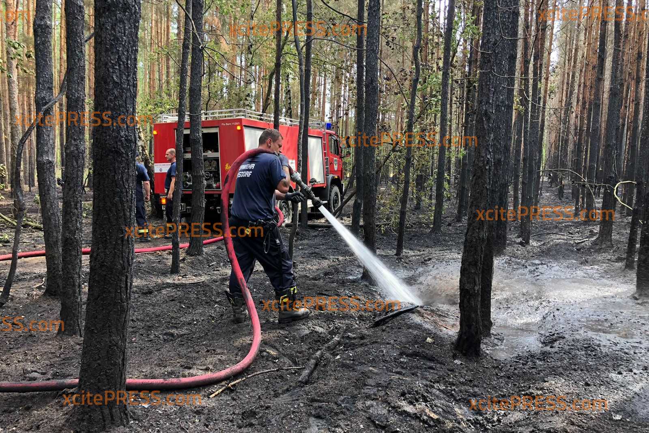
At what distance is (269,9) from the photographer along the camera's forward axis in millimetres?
15125

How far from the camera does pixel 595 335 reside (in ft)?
16.1

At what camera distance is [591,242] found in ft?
35.0

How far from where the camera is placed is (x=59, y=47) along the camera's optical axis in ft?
81.7

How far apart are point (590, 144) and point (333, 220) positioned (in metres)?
11.0

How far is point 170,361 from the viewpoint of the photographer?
4.13 m

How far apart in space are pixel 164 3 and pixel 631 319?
66.7ft

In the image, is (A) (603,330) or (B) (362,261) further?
(B) (362,261)

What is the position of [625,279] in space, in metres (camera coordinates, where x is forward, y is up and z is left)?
(7.38, -1.05, -5.04)

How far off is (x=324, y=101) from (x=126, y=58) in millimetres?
25989

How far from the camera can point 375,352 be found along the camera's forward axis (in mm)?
4164

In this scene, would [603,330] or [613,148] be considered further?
[613,148]

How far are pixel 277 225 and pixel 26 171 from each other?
27791 mm

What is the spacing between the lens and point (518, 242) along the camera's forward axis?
36.8 ft

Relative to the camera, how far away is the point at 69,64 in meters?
4.12

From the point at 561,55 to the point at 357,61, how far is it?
57.4 feet

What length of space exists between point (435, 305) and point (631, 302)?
2598mm

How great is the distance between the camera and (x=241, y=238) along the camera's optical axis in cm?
509

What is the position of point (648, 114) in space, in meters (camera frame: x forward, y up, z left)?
(6.77, 1.57, -4.97)

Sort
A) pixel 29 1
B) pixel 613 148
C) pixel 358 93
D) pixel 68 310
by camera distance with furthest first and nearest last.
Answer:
pixel 29 1 → pixel 613 148 → pixel 358 93 → pixel 68 310

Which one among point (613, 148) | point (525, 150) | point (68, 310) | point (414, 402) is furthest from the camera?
point (525, 150)

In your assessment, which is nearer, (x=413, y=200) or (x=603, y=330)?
(x=603, y=330)

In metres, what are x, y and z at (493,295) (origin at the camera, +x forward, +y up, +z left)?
(7.03, -1.26, -2.70)
